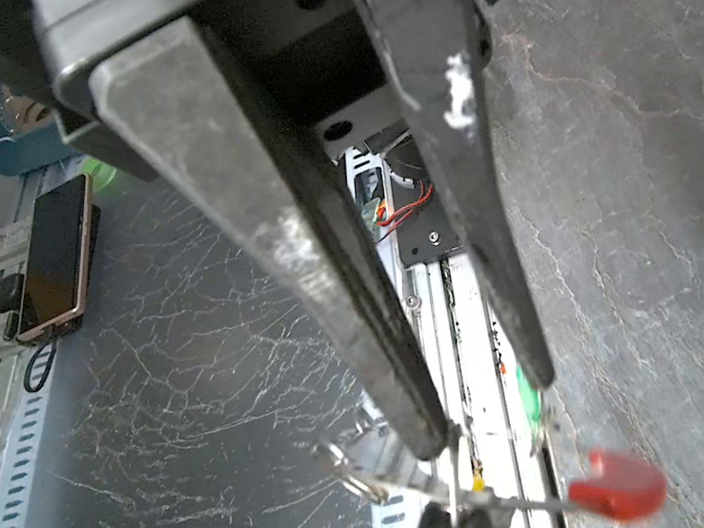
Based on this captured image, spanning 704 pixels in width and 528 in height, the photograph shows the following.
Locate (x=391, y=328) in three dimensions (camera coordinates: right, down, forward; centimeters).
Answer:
(0.8, 1.1, 10.5)

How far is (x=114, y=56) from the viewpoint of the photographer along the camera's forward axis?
104mm

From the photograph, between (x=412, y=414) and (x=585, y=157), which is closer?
(x=412, y=414)

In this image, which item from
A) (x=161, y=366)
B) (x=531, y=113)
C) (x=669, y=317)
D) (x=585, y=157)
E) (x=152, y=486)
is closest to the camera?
(x=669, y=317)

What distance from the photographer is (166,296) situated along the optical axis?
1.971ft

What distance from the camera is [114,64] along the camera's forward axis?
10.4 centimetres

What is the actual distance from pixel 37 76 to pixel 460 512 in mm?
109

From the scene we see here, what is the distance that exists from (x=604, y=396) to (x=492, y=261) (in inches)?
12.77

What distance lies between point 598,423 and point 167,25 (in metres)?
0.359

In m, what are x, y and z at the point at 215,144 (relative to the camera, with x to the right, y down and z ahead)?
(-0.022, -0.019, 0.101)

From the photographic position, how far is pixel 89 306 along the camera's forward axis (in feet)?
2.128

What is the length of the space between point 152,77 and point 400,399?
2.63 inches

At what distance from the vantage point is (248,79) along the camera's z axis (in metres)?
0.112

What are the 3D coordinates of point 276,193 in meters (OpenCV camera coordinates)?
(-0.012, -0.012, 0.100)

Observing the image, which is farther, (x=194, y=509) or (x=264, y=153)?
(x=194, y=509)

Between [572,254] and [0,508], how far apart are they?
0.555 metres

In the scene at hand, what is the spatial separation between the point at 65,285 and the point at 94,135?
1.835ft

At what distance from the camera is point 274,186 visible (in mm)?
100

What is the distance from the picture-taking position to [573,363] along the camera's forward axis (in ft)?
1.266

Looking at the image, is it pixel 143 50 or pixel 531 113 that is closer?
pixel 143 50

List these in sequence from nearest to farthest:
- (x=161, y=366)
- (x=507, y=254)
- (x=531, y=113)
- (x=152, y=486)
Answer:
(x=507, y=254) < (x=531, y=113) < (x=152, y=486) < (x=161, y=366)

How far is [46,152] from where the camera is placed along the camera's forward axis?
75.7 centimetres

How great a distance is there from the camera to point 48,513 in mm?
569
